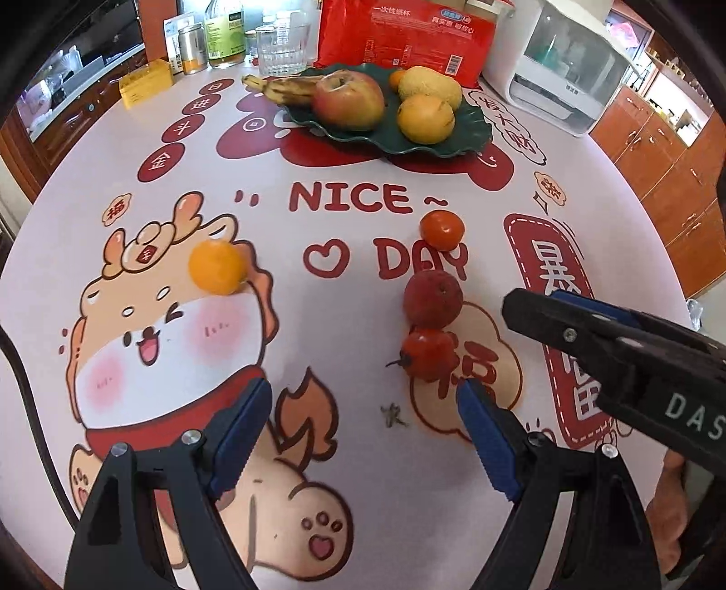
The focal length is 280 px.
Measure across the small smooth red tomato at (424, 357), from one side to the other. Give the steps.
Real size ≈ 2.7 cm
Edge pixels: (416, 377), (437, 330)
Size in the image = √((437 - 416)² + (377 - 330)²) = 51 px
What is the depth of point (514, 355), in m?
0.164
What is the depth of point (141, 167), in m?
0.195
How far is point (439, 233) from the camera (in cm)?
17.2
